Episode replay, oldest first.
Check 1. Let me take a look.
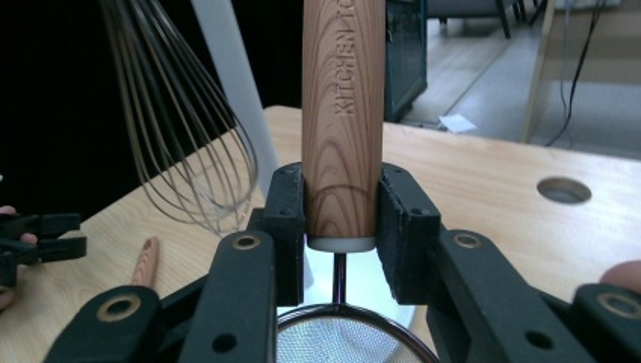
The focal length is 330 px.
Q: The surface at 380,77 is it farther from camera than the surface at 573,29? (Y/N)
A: N.
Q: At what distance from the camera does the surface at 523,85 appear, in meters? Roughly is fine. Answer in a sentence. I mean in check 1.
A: The estimated depth of the surface at 523,85 from the camera is 1.9 meters.
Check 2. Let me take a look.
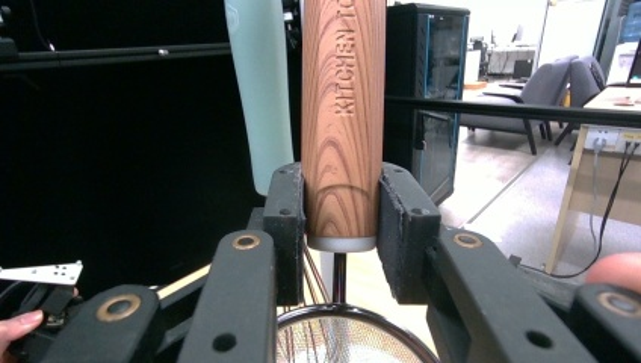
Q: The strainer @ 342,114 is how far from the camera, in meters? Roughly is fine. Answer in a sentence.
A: In camera coordinates, the strainer @ 342,114 has a depth of 0.1 meters.
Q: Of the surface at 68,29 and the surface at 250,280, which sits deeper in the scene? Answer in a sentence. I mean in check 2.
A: Of the surface at 68,29 and the surface at 250,280, the camera is farther from the surface at 68,29.
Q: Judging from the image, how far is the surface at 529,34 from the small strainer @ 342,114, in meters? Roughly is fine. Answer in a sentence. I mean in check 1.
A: Going straight from the surface at 529,34 to the small strainer @ 342,114 covers 3.2 meters.
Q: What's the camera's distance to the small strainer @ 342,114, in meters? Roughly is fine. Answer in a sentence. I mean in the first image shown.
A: The camera is separated from the small strainer @ 342,114 by 0.1 meters.
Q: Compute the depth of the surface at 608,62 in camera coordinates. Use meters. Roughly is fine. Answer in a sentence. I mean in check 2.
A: The distance from the camera to the surface at 608,62 is 3.4 meters.
